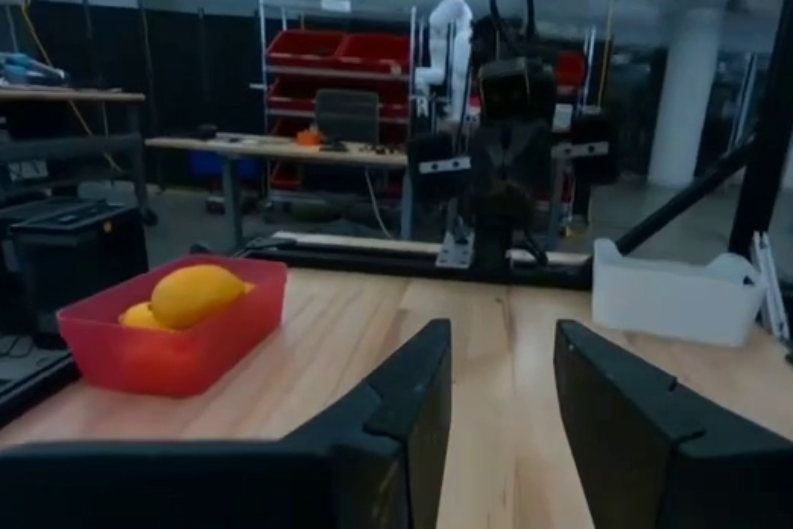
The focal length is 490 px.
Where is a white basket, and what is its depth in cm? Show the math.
Pixel: (663, 298)
Edges: (594, 284), (760, 304)
Size in the image = sqrt((760 - 594)^2 + (304 - 284)^2) = 167 px
True size ≈ 18.4 cm
Distance = focal length * true size / size in the image = 490 * 18.4 / 167 = 54.0 cm
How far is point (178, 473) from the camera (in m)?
0.04
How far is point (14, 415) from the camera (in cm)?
38.1
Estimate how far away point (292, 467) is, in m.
0.04
